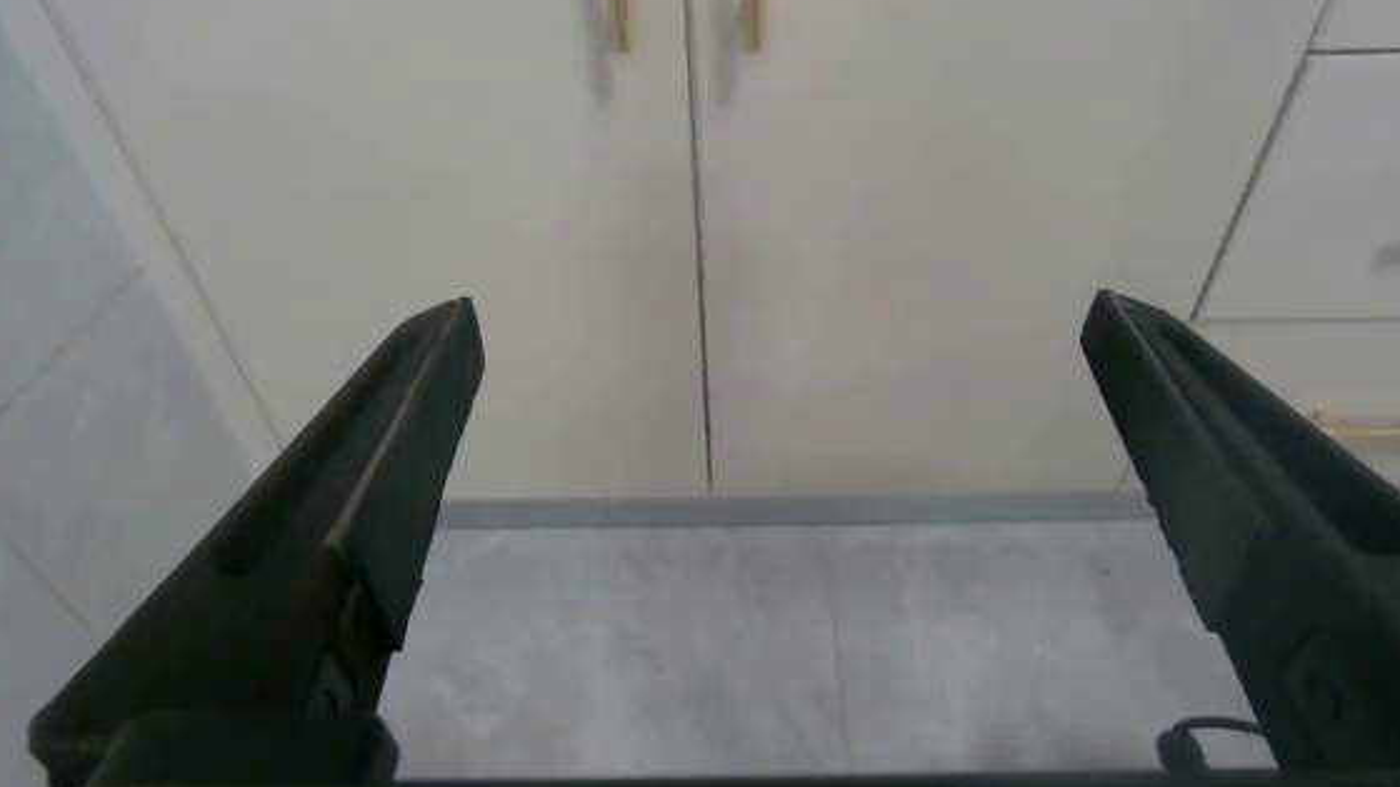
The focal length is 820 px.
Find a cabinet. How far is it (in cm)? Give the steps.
Pixel: (931, 201)
Edges: (703, 196), (1238, 196)
Size in the image = 1238 - 703 = 535 px
Real size: about 39.5 cm
Distance = focal length * real size / size in the image = 820 * 39.5 / 535 = 60.5 cm
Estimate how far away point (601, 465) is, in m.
0.777
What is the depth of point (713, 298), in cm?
65.4
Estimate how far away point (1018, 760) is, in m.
0.720
